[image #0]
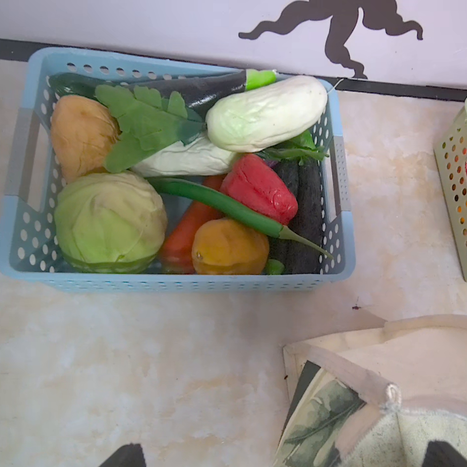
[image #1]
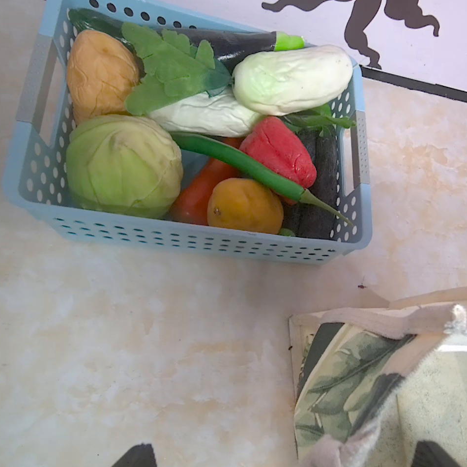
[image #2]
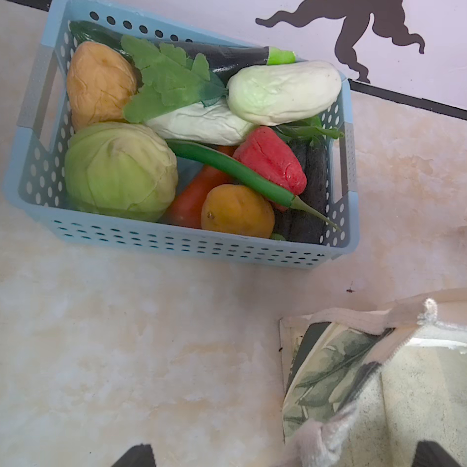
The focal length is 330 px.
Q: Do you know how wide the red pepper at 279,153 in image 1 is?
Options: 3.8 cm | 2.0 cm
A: 3.8 cm
